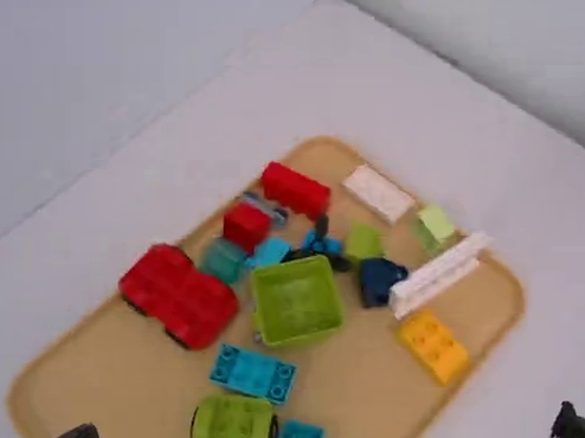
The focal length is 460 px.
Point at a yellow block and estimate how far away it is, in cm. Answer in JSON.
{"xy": [435, 348], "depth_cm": 37.3}
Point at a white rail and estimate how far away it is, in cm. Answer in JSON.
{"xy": [442, 275], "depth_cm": 37.9}
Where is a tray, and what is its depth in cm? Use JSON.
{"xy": [353, 404], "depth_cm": 37.3}
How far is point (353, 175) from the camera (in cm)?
44.6
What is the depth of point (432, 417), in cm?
36.8
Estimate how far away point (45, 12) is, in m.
0.344
